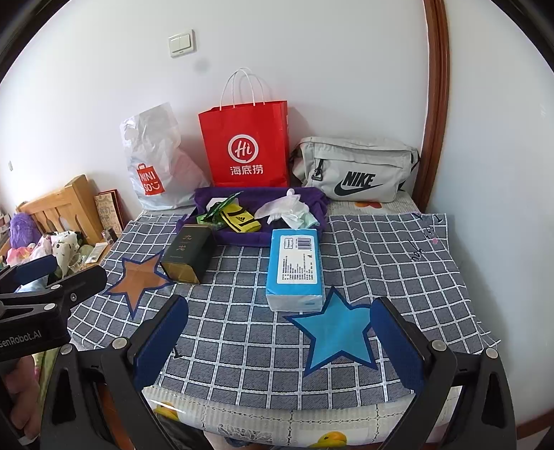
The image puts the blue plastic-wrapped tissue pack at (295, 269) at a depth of 36.0 cm.
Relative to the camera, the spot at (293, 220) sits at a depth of 48.8 cm.
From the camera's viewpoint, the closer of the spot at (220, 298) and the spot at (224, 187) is the spot at (220, 298).
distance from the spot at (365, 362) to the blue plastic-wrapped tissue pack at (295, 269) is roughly 19.2 cm
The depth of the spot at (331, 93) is 56.8 cm.
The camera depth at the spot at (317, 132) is 64.9 cm.
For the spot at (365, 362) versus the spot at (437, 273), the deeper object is the spot at (437, 273).
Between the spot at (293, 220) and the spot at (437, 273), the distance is 35.0 cm.
